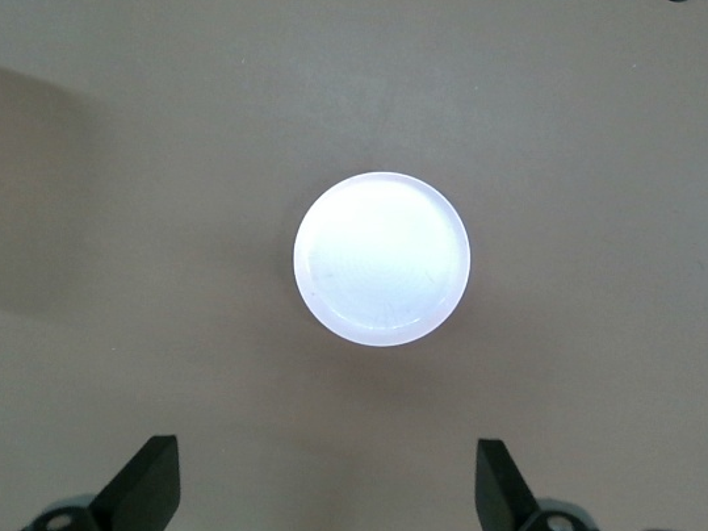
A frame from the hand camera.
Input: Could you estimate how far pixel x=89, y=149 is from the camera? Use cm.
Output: 54.3 cm
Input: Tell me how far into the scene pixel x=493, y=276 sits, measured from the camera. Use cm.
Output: 53.9 cm
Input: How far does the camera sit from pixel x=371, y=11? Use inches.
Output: 19.9 in
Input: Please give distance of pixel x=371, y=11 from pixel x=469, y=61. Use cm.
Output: 11.0 cm
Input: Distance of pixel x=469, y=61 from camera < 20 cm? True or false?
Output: false
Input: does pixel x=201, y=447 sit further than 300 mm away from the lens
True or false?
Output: true
